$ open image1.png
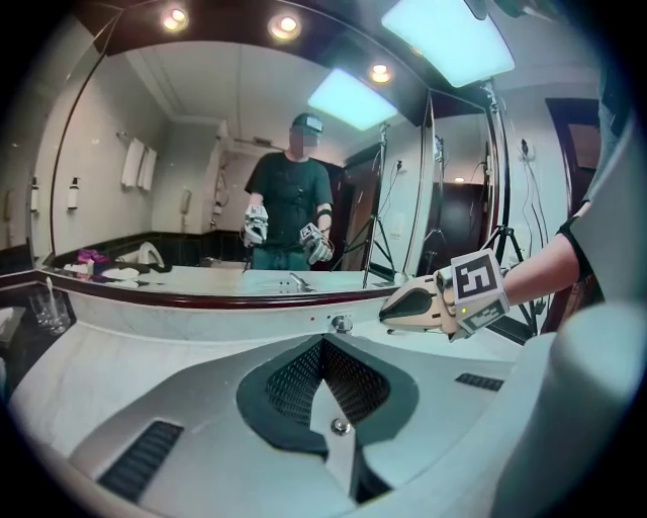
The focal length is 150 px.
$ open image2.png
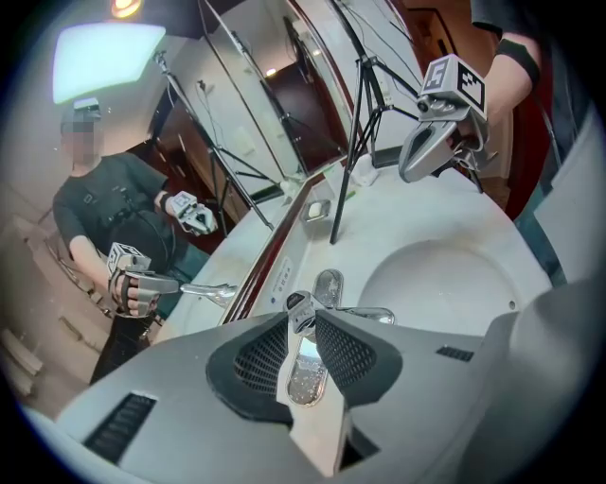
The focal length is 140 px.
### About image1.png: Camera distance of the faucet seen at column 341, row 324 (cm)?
Estimated at 32.9cm.

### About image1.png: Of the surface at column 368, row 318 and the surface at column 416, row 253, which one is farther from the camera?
Probably the surface at column 416, row 253.

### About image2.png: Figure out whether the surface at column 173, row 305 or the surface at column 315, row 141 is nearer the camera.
That would be the surface at column 173, row 305.

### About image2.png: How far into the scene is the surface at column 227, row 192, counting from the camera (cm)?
Looks like 63.5cm.

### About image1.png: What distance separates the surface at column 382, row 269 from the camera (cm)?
Somewhere near 110.1cm.

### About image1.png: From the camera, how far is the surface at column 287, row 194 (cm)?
I'd say 84.3cm.

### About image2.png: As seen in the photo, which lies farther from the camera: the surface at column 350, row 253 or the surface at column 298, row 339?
That's the surface at column 350, row 253.

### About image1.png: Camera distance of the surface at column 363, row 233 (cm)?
Maybe 89.6cm.

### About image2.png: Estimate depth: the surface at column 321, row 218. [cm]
Looks like 38.1cm.

